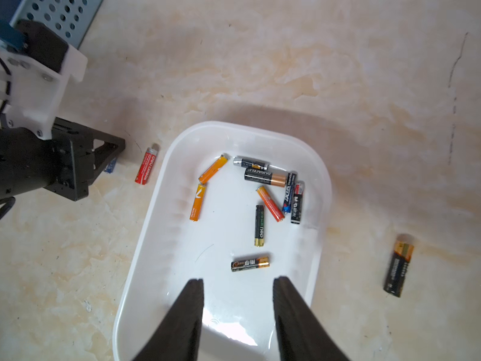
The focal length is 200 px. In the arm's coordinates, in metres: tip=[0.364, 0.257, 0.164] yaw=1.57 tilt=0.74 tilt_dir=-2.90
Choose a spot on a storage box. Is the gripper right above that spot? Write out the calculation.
Storage box: pixel (220, 238)
Where the gripper would land: (262, 259)
Error right in the picture ≈ -0.051 m
Error up in the picture ≈ 0.021 m
Picture right, in the arm's axes = (cos(yaw), sin(yaw)) = (cos(1.57), sin(1.57)) = (0.001, 1.000)
Picture up, in the arm's axes = (-sin(yaw), cos(yaw)) = (-1.000, 0.001)
Move = error right × picture right + error up × picture up = -0.051 × (0.001, 1.000) + 0.021 × (-1.000, 0.001) = (-0.021, -0.051) m
Goal = tip + move = (0.364, 0.257) + (-0.021, -0.051) = (0.343, 0.206) m
Length of the move = √((-0.021)² + (-0.051)²) = 0.055 m
Lined up (within 0.02 m)? 0.055 ≥ 0.02, so no
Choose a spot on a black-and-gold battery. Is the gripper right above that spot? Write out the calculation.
Black-and-gold battery: pixel (398, 265)
Where the gripper would land: (262, 259)
Error right in the picture ≈ 0.133 m
Error up in the picture ≈ 0.000 m
Picture right, in the arm's axes = (cos(yaw), sin(yaw)) = (cos(1.57), sin(1.57)) = (0.001, 1.000)
Picture up, in the arm's axes = (-sin(yaw), cos(yaw)) = (-1.000, 0.001)
Move = error right × picture right + error up × picture up = 0.133 × (0.001, 1.000) + 0.000 × (-1.000, 0.001) = (0.000, 0.133) m
Goal = tip + move = (0.364, 0.257) + (0.000, 0.133) = (0.364, 0.390) m
Length of the move = √(0.000² + 0.133²) = 0.133 m
Lined up (within 0.02 m)? 0.133 ≥ 0.02, so no
